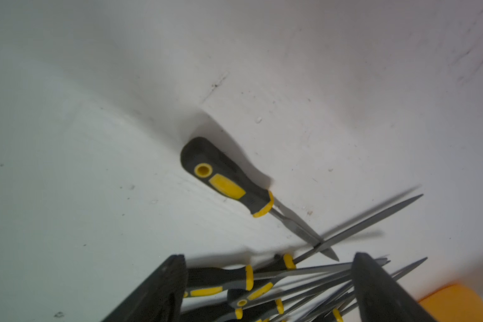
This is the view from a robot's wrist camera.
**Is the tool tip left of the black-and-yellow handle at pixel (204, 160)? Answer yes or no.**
no

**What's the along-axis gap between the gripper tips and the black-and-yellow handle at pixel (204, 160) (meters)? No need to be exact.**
0.02 m

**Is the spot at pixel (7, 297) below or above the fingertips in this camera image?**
below

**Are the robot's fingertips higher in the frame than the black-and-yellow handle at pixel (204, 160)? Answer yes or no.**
no

